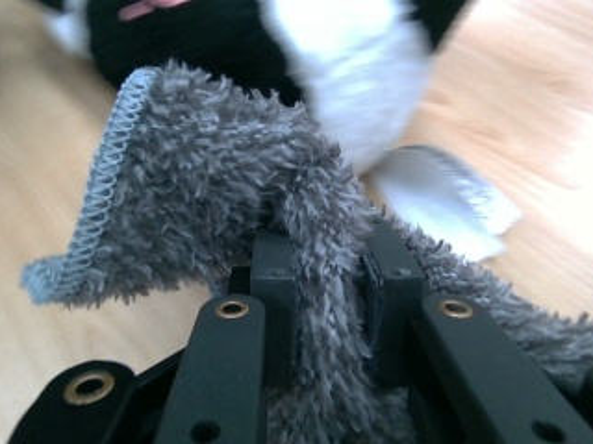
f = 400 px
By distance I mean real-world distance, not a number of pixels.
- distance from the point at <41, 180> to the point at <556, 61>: 0.313 metres.
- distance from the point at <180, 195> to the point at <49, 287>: 0.038 metres.
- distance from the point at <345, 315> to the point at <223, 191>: 0.039 metres.
